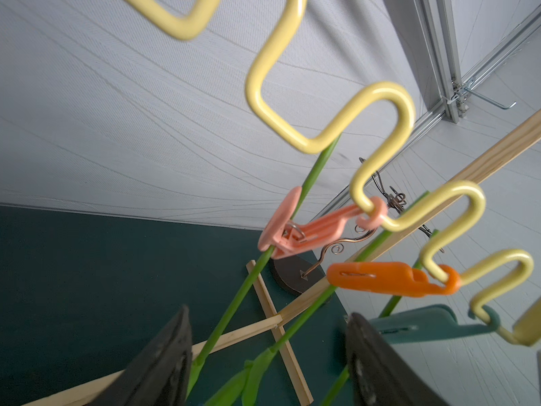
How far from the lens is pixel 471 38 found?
0.484 meters

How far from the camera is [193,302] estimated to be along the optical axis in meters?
0.405

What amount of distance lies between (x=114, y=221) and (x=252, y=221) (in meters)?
0.343

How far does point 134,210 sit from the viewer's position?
17.12 inches

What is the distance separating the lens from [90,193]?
0.370 meters

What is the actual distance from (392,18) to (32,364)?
663 mm

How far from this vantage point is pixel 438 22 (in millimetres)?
348

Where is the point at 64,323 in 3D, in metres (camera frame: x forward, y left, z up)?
(0.284, 0.256, -0.140)

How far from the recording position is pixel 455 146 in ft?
2.017

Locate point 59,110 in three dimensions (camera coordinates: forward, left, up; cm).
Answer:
(27.0, 25.4, 10.4)

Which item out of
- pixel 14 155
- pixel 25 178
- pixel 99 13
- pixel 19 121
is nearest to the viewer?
pixel 99 13

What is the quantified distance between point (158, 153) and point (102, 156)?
0.250ft

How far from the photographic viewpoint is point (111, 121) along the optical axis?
1.016 feet

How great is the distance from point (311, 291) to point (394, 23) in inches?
18.32

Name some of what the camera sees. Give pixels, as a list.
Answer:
- pink pin (300, 228)
- orange pin (391, 277)

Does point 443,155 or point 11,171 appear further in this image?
point 443,155

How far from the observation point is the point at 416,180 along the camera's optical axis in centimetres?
66.5

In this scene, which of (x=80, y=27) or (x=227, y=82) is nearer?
(x=80, y=27)
